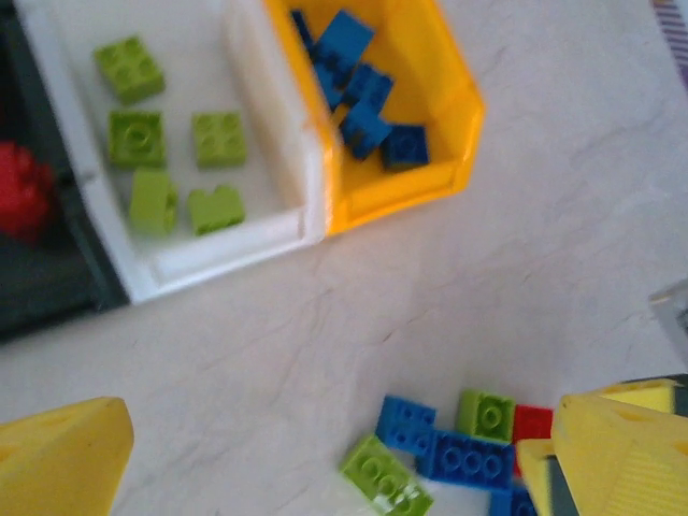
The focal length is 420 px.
how much deeper in the frame is the spot at pixel (527, 377) than the black bin located at (43, 284)
[a] 9.7 inches [b] 5.0 inches
b
how much deeper in the frame is the orange bin located at (400, 198) than the white bin located at (231, 245)
[a] 1.2 inches [b] 1.7 inches
b
how much deeper in the frame is the spot at pixel (160, 455) than the red brick located at (24, 188)
[a] 2.0 inches [b] 4.3 inches
a
how much deeper in the frame is the spot at pixel (402, 270) than the spot at pixel (215, 205)
[a] 2.7 inches [b] 9.7 inches [c] 5.1 inches
a
